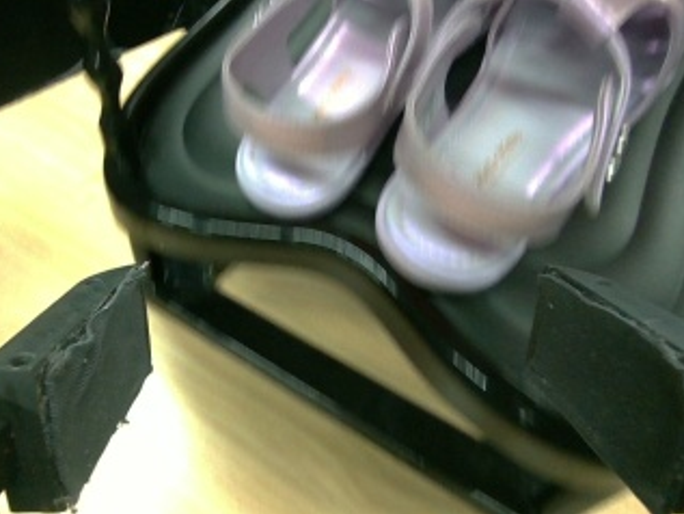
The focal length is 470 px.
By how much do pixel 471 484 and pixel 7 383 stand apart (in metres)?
0.221

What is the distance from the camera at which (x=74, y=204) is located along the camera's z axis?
1.102ft

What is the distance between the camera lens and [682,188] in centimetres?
19.1

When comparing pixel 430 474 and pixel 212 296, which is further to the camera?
pixel 212 296

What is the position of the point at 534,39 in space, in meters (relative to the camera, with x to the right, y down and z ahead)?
(0.075, -0.086, 0.192)

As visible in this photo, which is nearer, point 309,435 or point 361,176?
point 361,176

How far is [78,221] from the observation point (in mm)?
325

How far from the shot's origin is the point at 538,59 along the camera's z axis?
0.192 meters

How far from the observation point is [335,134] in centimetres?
15.9

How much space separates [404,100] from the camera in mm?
177

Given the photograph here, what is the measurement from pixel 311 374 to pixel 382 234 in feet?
0.364

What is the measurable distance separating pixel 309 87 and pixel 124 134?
0.090 m

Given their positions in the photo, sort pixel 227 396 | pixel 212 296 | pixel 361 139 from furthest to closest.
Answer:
pixel 212 296 > pixel 227 396 > pixel 361 139

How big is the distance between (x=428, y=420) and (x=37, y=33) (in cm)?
155.3

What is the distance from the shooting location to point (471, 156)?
0.183 meters

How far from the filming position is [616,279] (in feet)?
0.593

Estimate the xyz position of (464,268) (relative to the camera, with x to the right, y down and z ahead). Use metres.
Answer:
(0.044, 0.004, 0.175)

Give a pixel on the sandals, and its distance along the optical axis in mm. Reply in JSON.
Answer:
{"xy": [447, 137], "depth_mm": 186}
